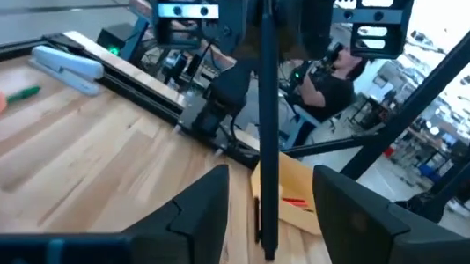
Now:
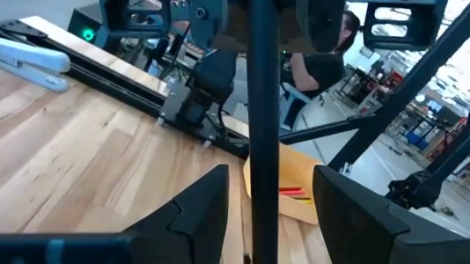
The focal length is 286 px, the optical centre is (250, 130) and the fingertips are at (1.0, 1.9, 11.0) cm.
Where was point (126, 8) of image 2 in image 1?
[170, 28]
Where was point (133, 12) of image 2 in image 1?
[174, 31]
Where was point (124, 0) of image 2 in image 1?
[168, 22]
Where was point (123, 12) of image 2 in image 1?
[167, 31]
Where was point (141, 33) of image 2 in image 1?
[180, 46]
